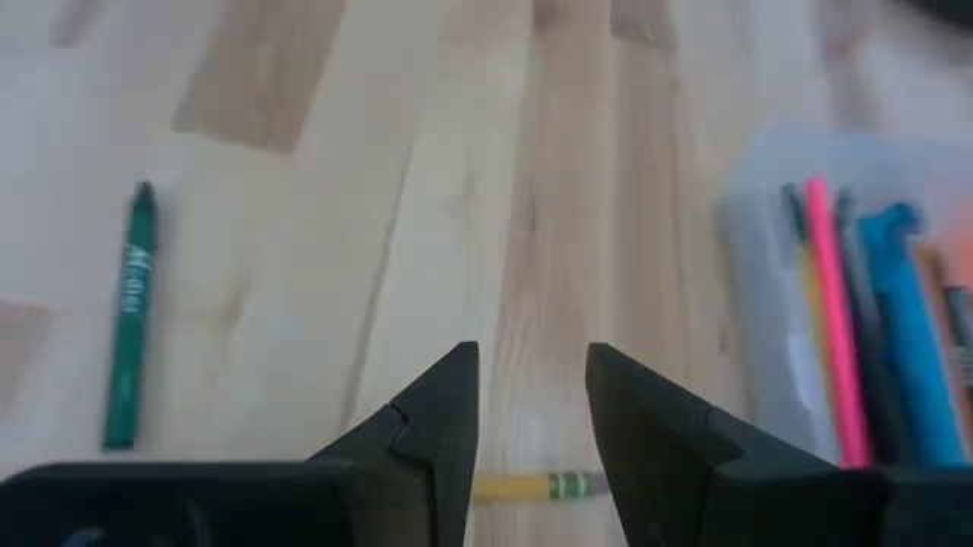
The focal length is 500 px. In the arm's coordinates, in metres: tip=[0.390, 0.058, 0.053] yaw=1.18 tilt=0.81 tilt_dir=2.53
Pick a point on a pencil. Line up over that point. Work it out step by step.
Pencil: at (532, 486)
Going straight down, the gripper lands at: (476, 409)
Gap right in the picture ~ 0.018 m
Gap up in the picture ~ -0.024 m
Picture right, in the arm's axes = (cos(yaw), sin(yaw)) = (cos(1.18), sin(1.18)) = (0.381, 0.925)
Picture up, in the arm's axes = (-sin(yaw), cos(yaw)) = (-0.925, 0.381)
Move = gap right * picture right + gap up * picture up = 0.018 * (0.381, 0.925) + (-0.024) * (-0.925, 0.381) = (0.029, 0.008) m
Goal = tip + move = (0.390, 0.058) + (0.029, 0.008) = (0.419, 0.066) m
Length of the move = sqrt(0.029**2 + 0.008**2) = 0.030 m
Lined up already (within 0.02 m)? 0.030 >= 0.02, so no
